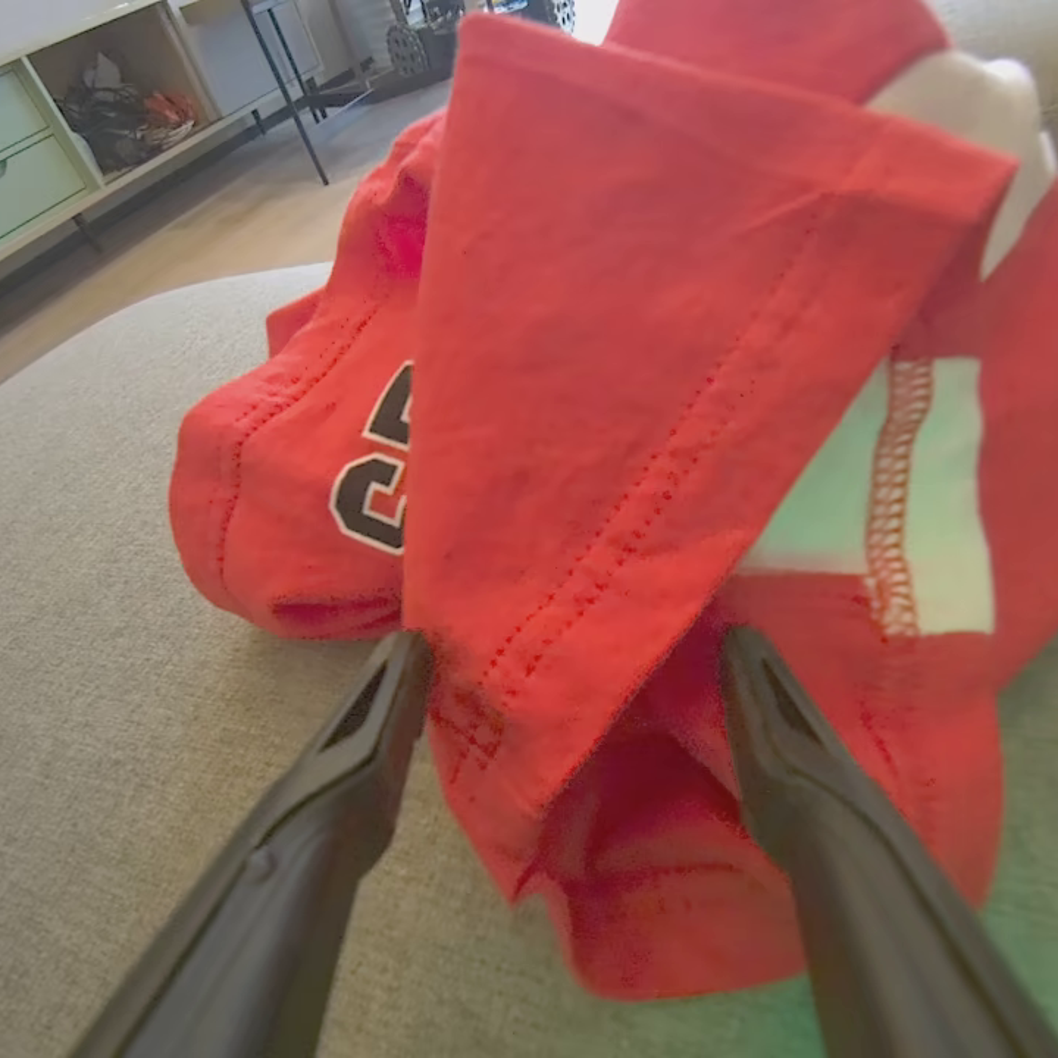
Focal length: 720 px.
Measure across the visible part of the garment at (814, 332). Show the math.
True span ~ 14.3 cm
Edges: (464, 826), (1006, 64)
Span in the image = sqrt((1006 - 464)**2 + (826 - 64)**2) = 935 px
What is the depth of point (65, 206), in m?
1.85
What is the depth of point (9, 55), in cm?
166.6
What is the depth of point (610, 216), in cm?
10.2
